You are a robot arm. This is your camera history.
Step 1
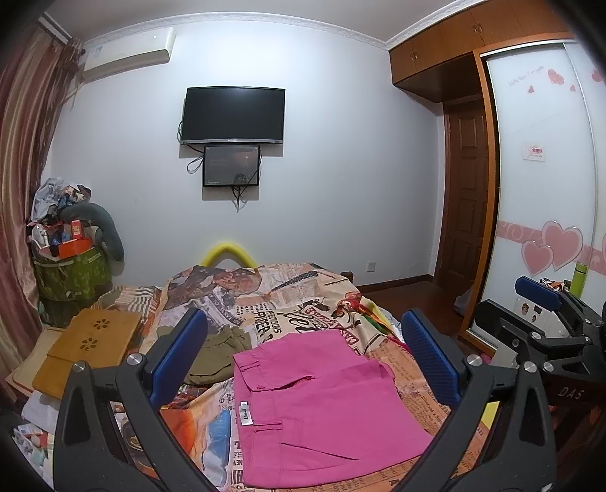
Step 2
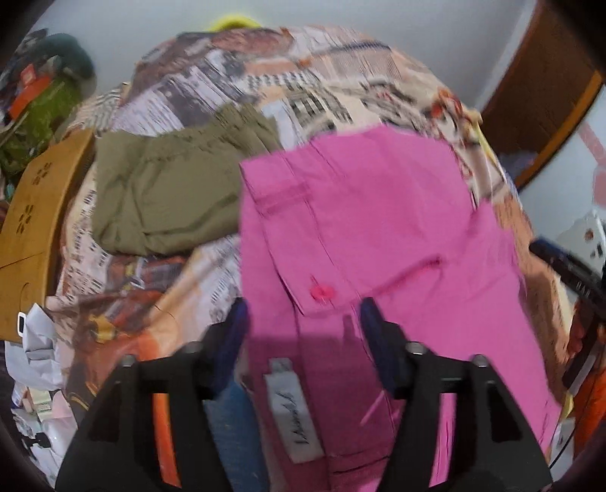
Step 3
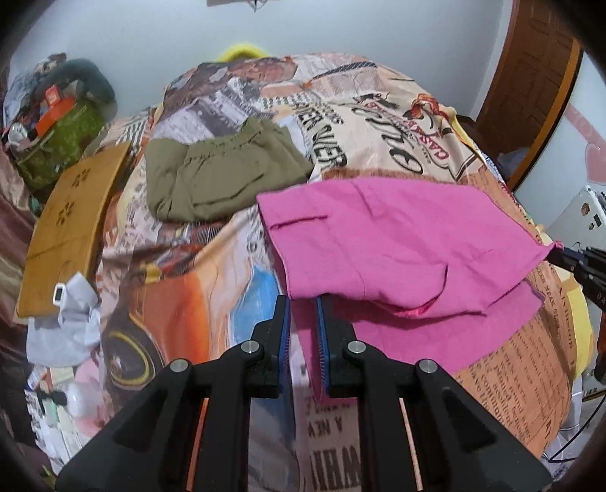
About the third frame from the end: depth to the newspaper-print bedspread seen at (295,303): 0.86 m.
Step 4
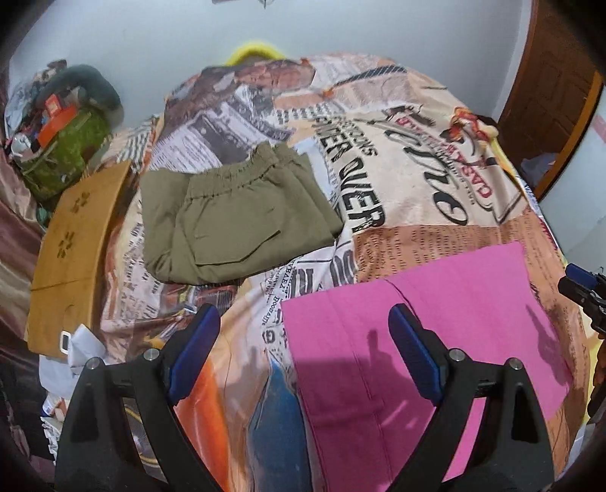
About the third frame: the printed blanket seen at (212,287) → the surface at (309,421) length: 0.19 m.
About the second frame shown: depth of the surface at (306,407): 0.11 m.
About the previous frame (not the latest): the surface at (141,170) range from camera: 0.39 m.
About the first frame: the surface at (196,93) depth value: 1.28 m.
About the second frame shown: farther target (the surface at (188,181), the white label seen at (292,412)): The surface at (188,181).
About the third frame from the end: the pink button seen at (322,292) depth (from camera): 0.16 m.
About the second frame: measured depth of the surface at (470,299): 0.15 m.
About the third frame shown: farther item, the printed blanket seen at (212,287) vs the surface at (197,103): The surface at (197,103).
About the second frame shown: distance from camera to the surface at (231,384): 0.13 m.
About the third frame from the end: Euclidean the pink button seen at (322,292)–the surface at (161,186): 0.23 m.
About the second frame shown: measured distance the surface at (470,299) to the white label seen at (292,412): 0.16 m.
